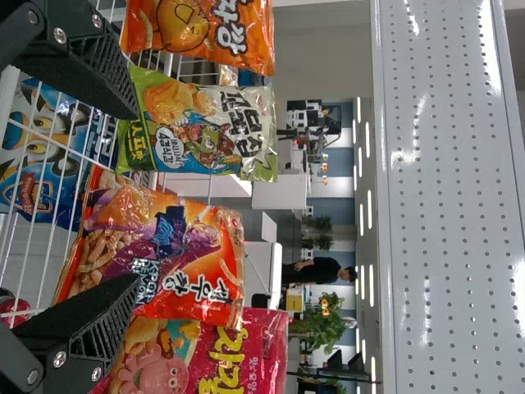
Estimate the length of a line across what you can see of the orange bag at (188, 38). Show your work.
Real size ≈ 22.9 cm
Edges: (122, 38), (273, 38)
Size in pixels = 273 - 122 = 151 px
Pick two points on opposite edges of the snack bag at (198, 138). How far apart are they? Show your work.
Real size ≈ 12.6 cm
Edges: (196, 172), (202, 86)
Size in pixels = sqrt((202 - 196)^2 + (172 - 86)^2) = 86 px
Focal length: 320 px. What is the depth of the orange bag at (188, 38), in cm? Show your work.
Depth = focal length * real size / size in pixels = 320 * 22.9 / 151 = 48.5 cm
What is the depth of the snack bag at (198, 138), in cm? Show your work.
Depth = focal length * real size / size in pixels = 320 * 12.6 / 86 = 46.9 cm
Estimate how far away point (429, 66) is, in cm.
48.0
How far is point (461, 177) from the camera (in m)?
0.437
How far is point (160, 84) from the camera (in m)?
0.445
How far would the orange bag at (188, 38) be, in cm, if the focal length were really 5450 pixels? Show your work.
Depth = focal length * real size / size in pixels = 5450 * 22.9 / 151 = 826.5 cm
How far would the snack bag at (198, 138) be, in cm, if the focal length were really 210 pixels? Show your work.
Depth = focal length * real size / size in pixels = 210 * 12.6 / 86 = 30.8 cm
